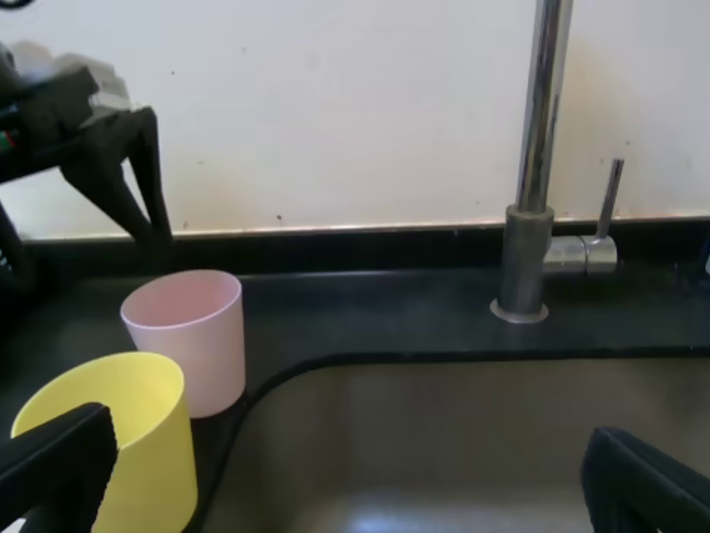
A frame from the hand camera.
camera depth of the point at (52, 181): 19.5 in
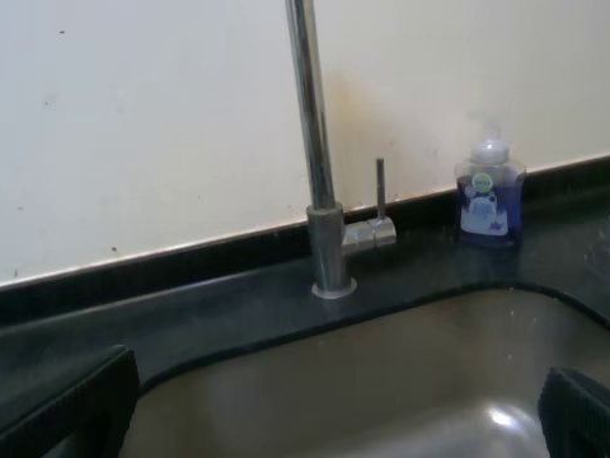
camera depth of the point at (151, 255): 19.0 in
